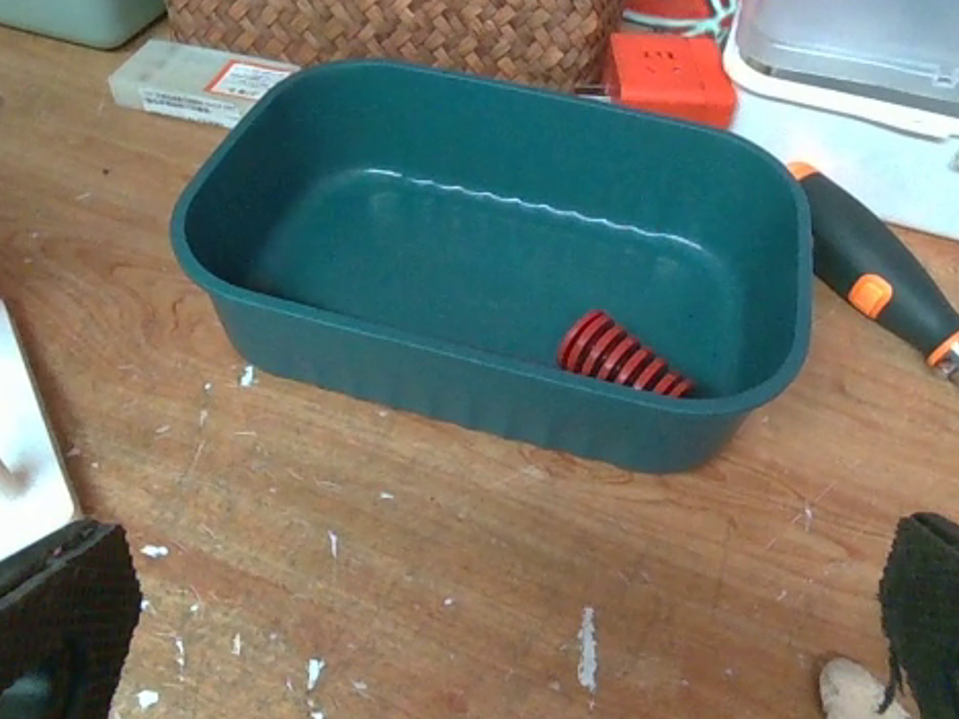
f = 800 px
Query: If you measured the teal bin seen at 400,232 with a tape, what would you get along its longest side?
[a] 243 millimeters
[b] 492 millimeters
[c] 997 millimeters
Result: a
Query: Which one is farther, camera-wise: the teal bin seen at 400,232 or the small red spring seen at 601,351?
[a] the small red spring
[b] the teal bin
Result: b
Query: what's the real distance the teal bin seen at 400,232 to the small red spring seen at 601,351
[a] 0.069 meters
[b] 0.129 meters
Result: b
